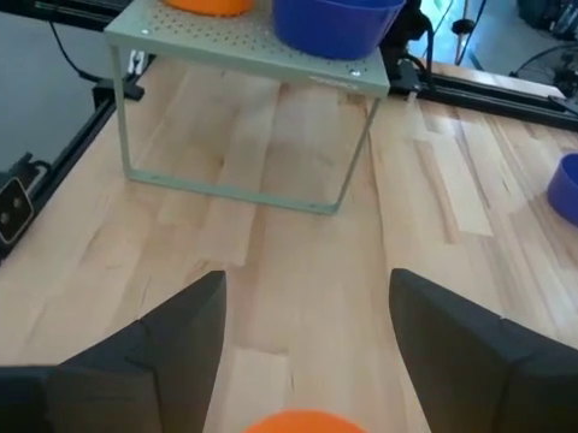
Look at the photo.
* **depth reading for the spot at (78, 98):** 195.5 cm.
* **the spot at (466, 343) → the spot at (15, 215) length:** 35.9 cm.
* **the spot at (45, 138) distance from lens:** 170.0 cm.
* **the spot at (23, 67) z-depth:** 205.8 cm.
